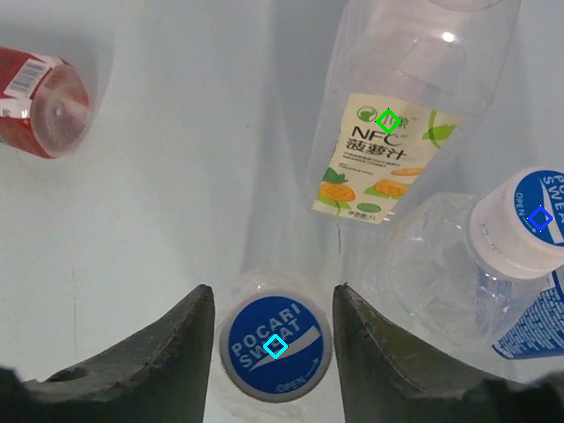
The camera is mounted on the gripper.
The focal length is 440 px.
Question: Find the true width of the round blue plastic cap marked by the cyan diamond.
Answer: About 2.8 centimetres

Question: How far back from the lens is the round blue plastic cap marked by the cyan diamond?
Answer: About 11.2 centimetres

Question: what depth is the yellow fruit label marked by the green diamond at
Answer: About 20.3 centimetres

